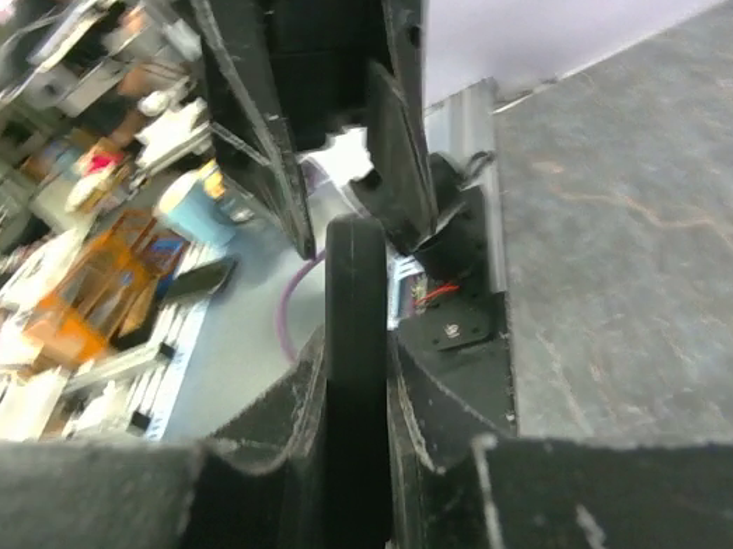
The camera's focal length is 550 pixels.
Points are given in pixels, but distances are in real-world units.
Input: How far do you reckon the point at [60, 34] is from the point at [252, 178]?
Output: 0.644 m.
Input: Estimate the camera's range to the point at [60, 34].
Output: 0.701 m.
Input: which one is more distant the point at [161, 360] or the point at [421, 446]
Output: The point at [161, 360].
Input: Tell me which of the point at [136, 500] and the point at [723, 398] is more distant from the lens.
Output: The point at [723, 398].
